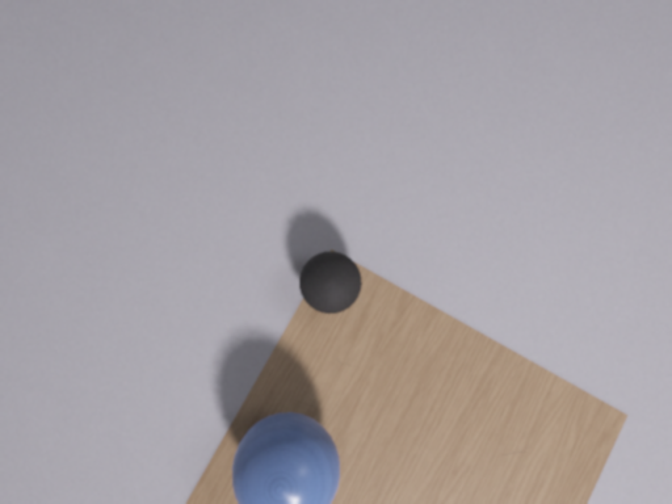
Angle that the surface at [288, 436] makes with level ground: 51°
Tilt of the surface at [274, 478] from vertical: 79°
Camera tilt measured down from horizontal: 82°
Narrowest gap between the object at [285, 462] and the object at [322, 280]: 6.6 centimeters
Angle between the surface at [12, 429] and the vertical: 90°
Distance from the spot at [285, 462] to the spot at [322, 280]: 10.7 centimeters
